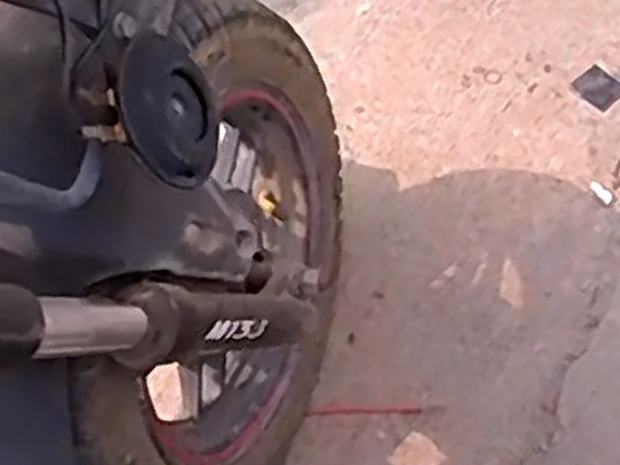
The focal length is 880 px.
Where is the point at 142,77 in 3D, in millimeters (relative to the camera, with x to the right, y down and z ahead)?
(-68, -63, 364)

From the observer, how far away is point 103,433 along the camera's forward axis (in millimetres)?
499

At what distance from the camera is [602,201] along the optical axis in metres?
0.83

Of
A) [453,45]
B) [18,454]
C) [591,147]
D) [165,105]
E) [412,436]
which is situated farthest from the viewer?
[453,45]

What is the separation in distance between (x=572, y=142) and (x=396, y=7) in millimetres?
273

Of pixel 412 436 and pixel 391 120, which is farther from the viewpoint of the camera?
pixel 391 120

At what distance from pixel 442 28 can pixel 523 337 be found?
37.9 centimetres

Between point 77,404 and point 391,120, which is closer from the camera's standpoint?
point 77,404

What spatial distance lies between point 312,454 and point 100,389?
1.022ft

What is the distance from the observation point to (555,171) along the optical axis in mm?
852

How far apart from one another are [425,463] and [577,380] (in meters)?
0.15

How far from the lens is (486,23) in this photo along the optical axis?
95.5 centimetres

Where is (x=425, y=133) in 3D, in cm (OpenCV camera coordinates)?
(12.0, -10.3, 90.0)

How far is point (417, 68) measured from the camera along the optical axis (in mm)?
949

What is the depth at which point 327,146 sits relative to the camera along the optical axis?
73.4cm

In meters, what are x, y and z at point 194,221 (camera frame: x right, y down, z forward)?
(-0.062, -0.007, 0.488)

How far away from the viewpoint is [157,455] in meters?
0.56

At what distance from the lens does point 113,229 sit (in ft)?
1.44

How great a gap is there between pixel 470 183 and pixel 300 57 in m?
0.27

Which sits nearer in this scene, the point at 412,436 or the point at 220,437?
the point at 220,437

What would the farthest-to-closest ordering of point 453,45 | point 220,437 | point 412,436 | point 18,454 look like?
point 453,45 > point 412,436 > point 220,437 > point 18,454

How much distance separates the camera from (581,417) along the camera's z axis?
72.4 centimetres

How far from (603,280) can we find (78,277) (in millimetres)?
508
